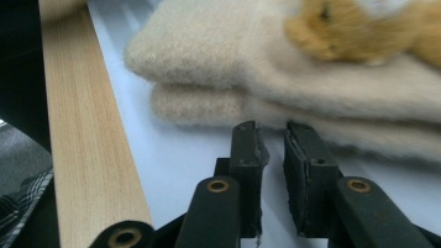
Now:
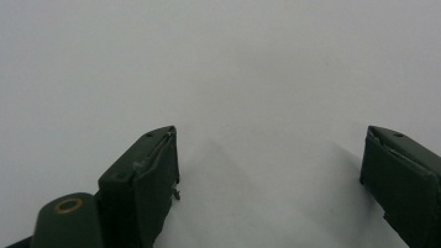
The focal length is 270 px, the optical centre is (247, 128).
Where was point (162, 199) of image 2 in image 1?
on the gripper
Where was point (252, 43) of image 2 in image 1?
out of view
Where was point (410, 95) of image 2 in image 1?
out of view
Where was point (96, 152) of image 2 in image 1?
out of view
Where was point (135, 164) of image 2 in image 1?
on the gripper
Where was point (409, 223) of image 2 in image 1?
on the gripper
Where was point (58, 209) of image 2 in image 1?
on the gripper
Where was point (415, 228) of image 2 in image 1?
on the gripper
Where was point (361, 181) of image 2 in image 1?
on the gripper
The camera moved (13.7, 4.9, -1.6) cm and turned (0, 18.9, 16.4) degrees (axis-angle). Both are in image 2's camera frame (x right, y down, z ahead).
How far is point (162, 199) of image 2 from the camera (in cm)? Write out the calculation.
Same point in image 1: it moves with the camera, so can't triangulate
Depth ≈ 7.5 cm
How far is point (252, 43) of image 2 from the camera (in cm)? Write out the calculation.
Same point in image 1: out of view, so can't triangulate
Depth ≈ 14.4 cm
